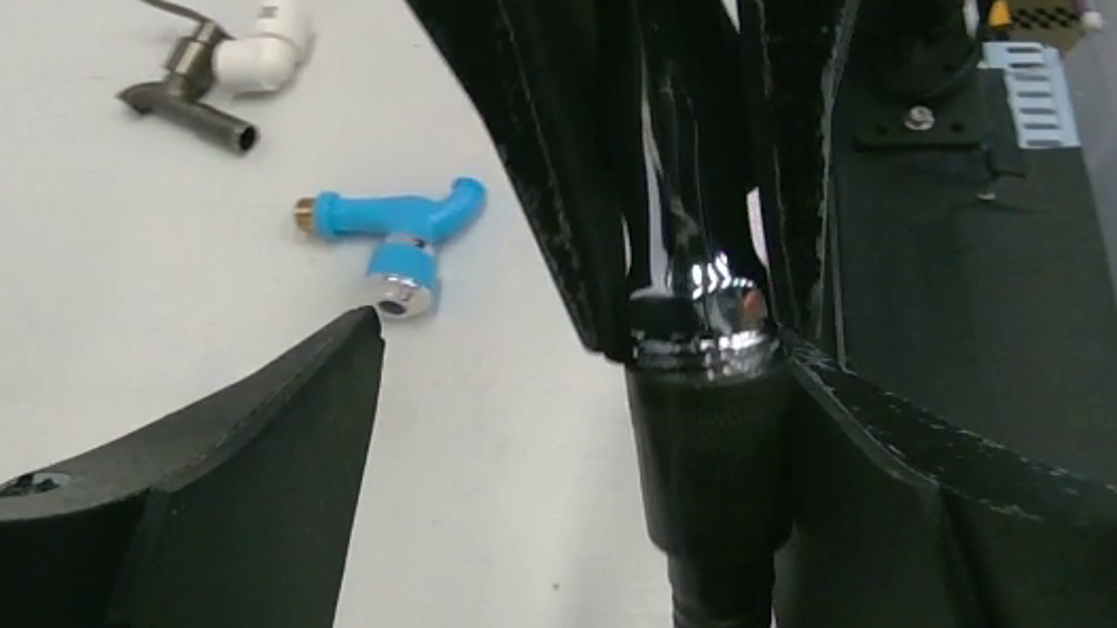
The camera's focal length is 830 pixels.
est. length of the white elbow fitting located at (257, 62): 72 mm.
the white elbow fitting located at (257, 62) est. width: 38 mm.
sensor-to-blue faucet distance: 460 mm.
